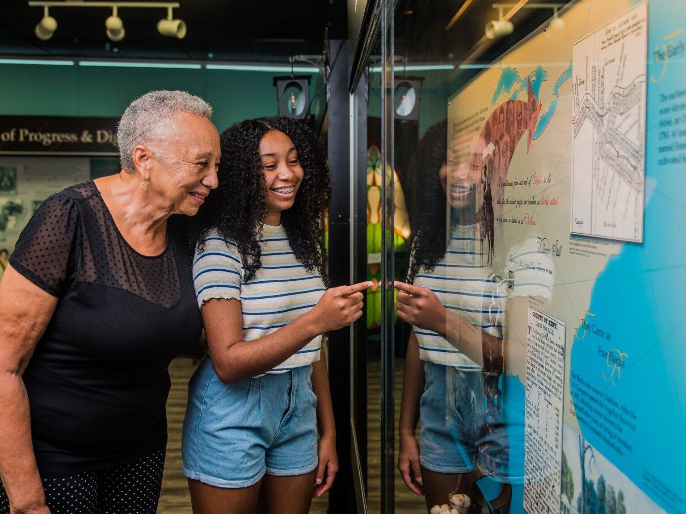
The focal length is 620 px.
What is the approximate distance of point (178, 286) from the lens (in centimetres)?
143

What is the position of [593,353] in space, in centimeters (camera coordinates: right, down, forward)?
(20, 8, 51)

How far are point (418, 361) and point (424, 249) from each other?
0.75ft

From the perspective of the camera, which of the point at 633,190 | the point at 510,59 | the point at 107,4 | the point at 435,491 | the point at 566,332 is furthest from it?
the point at 107,4

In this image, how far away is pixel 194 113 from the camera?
140 cm

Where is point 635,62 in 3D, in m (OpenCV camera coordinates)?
(0.20, -0.13, 0.42)

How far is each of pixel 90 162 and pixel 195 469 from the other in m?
5.73

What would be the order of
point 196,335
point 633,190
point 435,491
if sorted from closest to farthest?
point 633,190
point 435,491
point 196,335

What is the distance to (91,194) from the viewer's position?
1363 mm

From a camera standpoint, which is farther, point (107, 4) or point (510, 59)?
point (107, 4)

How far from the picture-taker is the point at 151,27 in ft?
21.1

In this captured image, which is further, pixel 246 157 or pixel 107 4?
pixel 107 4

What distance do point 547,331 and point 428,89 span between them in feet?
1.99

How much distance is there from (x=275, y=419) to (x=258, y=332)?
0.23m

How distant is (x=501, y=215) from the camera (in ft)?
2.42

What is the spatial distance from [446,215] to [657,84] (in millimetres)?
603

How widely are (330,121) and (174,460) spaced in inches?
95.5

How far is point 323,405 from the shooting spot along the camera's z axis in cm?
182

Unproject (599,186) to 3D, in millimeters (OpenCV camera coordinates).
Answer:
(195, -53, 472)

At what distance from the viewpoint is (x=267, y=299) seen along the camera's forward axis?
4.95 feet

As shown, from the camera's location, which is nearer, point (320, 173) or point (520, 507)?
point (520, 507)

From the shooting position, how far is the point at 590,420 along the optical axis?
52cm

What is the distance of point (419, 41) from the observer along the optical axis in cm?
110
